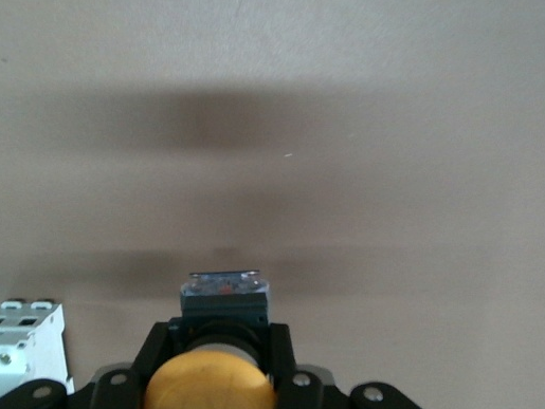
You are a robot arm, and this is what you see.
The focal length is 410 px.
(1) Report the depth value at the spot at x=59, y=368. [metres] Round it. Just the number.
Solution: 0.22
(2) The orange-yellow plastic button cap @ x=210, y=402 or the spot at x=66, y=109, farther from camera?
Solution: spot at x=66, y=109
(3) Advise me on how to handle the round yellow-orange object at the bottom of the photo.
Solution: Approach it squarely and touch its rounded face gently near the centre, keeping clear of the black parts around it.
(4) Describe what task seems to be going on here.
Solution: The robot seems to be positioning itself over a mostly bare, pale surface, though the exact task isn't clear.
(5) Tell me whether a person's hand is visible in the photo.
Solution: No, there isn't a person's hand in view.
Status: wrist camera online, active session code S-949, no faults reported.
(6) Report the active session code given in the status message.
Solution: The active session code is S-949.
